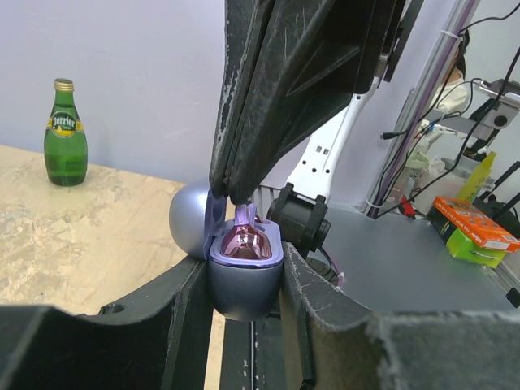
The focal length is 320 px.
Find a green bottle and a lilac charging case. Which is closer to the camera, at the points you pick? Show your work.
Green bottle: at (63, 141), depth ≈ 54.1 cm
Lilac charging case: at (240, 248), depth ≈ 11.2 cm
Depths: 11.2 < 54.1
Answer: lilac charging case
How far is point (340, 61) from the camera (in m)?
0.12
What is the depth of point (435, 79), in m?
0.63
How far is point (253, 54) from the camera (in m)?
0.10
